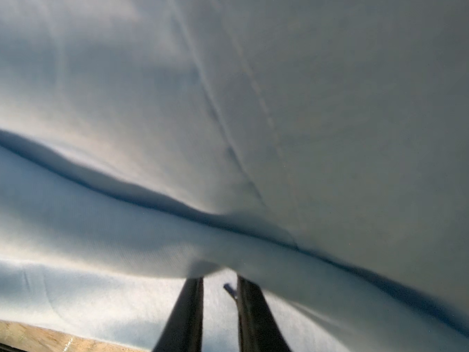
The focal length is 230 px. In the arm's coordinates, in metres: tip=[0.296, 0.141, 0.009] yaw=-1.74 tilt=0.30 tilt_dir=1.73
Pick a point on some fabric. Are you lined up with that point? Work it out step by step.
Fabric: at (359, 93)
Spot straight below the gripper: (218, 271)
Error right in the image ~ 0.033 m
Error up in the image ~ 0.072 m
Image right, in the arm's axes = (cos(yaw), sin(yaw)) = (cos(-1.74), sin(-1.74)) = (-0.168, -0.986)
Image up, in the arm's axes = (-sin(yaw), cos(yaw)) = (0.986, -0.168)
Move = error right * image right + error up * image up = 0.033 * (-0.168, -0.986) + 0.072 * (0.986, -0.168) = (0.065, -0.045) m
New position = tip + move = (0.296, 0.141) + (0.065, -0.045) = (0.361, 0.096) m
Length of the move = sqrt(0.065**2 + (-0.045)**2) = 0.079 m
Lined up (within 0.02 m)? 0.079 >= 0.02, so no
